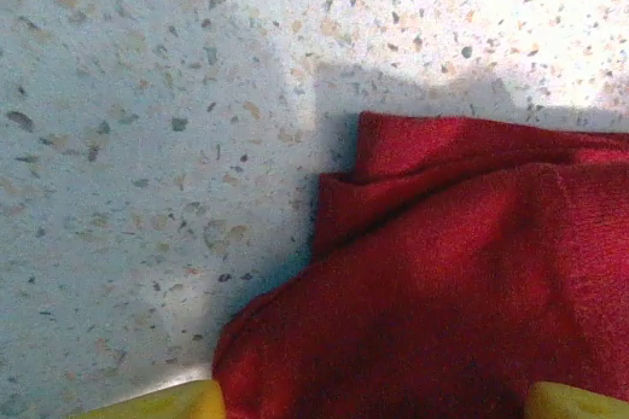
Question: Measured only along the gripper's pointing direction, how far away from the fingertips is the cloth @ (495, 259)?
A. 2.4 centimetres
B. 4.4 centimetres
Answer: A

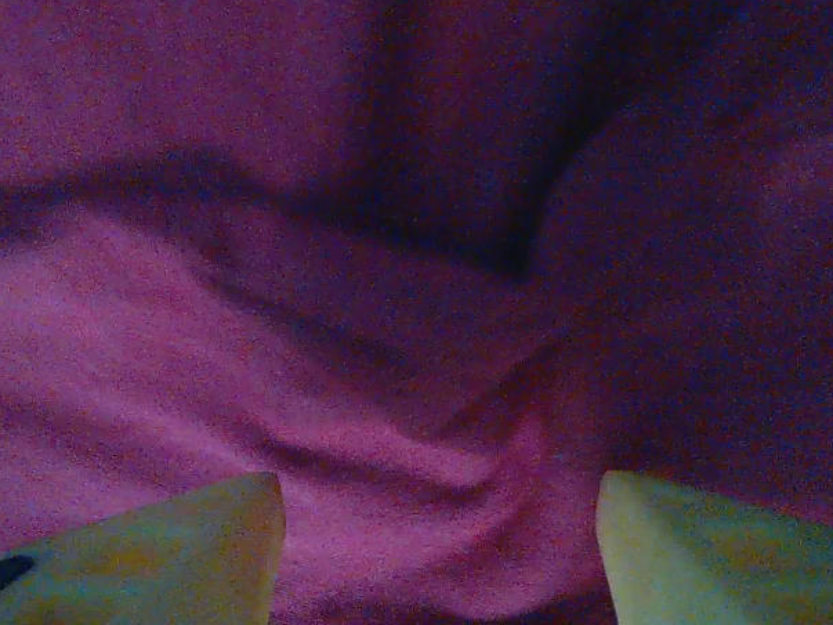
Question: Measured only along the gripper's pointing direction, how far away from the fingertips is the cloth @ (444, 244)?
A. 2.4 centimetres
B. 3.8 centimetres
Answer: A

